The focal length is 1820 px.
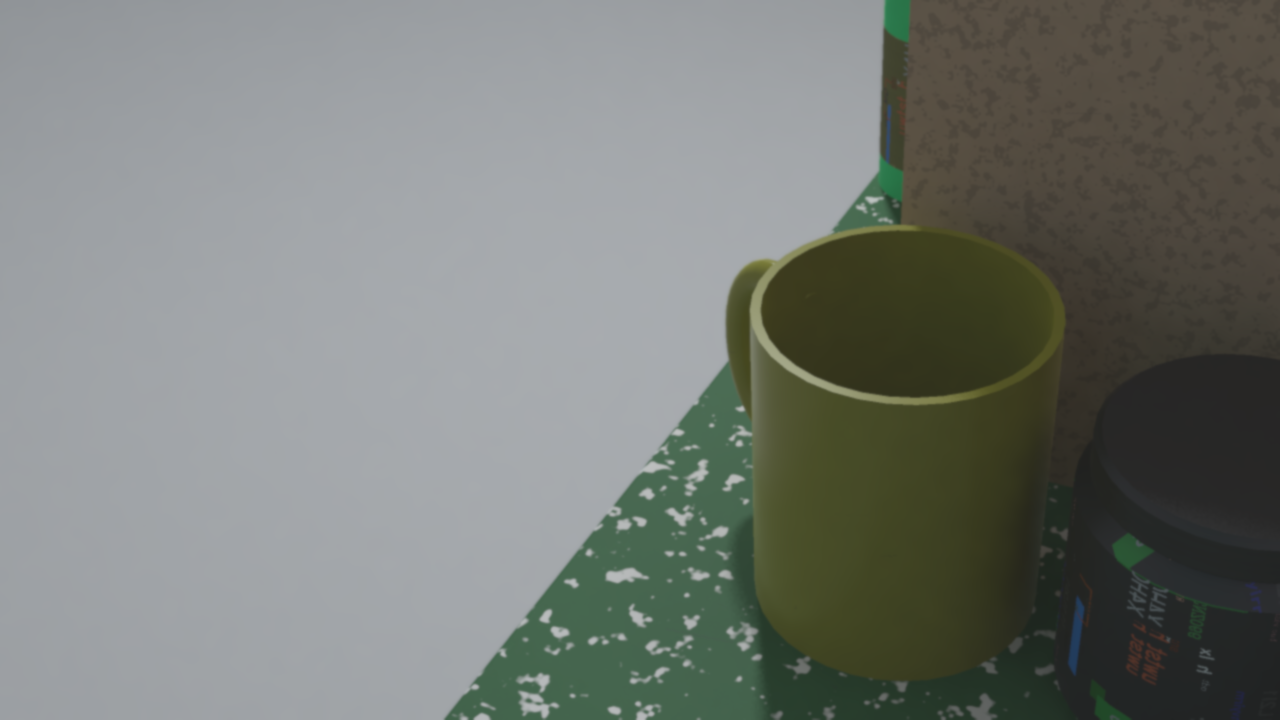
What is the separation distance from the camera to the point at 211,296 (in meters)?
2.05

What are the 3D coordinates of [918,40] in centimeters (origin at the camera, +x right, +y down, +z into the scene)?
(8.4, -9.6, 54.7)

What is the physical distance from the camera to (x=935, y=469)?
1.648 ft

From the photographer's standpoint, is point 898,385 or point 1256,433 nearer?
point 1256,433

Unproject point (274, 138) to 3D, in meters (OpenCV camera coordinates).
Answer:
(-0.467, -0.283, 2.332)

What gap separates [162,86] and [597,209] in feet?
2.29

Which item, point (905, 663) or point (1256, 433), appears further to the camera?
point (905, 663)

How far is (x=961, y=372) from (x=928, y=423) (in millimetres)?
93

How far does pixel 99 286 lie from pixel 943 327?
166.2 centimetres

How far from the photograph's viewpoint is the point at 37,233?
7.134ft

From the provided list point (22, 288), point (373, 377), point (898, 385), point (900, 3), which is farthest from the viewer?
point (22, 288)

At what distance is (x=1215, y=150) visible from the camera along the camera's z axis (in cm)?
52.7

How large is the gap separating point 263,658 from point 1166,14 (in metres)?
1.23

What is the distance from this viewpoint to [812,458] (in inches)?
20.23

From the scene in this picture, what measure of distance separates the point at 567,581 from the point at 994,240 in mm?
176

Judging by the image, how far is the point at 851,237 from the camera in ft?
1.83

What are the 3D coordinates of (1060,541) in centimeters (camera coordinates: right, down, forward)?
(13.8, 6.0, 59.8)

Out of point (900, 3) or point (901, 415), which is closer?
point (901, 415)

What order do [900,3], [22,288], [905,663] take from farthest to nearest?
[22,288] > [900,3] > [905,663]

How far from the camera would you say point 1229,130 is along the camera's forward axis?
0.52 metres

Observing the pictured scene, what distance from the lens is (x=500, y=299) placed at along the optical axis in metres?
2.01

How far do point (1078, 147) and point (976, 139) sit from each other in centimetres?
3.1

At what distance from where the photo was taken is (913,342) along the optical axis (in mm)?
582
